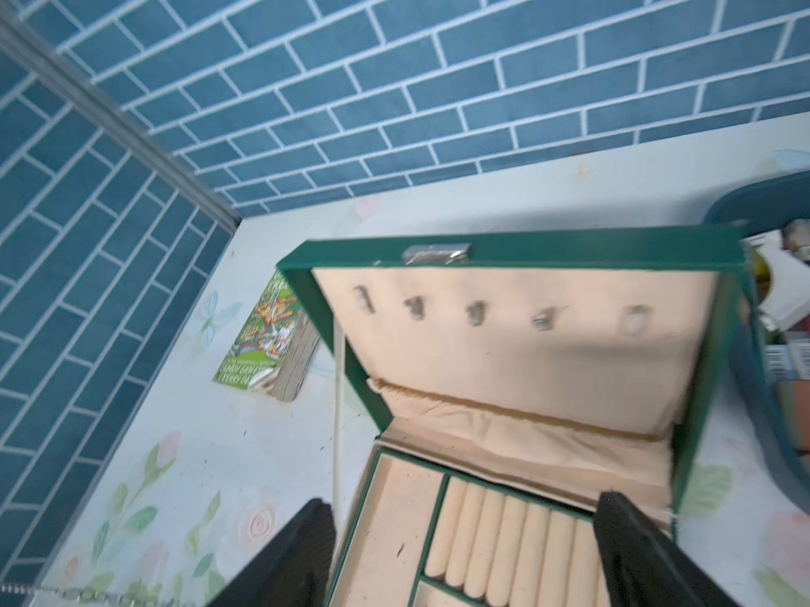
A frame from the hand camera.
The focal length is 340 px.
From where this photo was taken, how far away is the box at x=537, y=350? Answer in a sentence.
=> I'd estimate 0.203 m.
Do I correct left or right to get aligned with the box at x=537, y=350? Tell me briefly.
=> My answer: right.
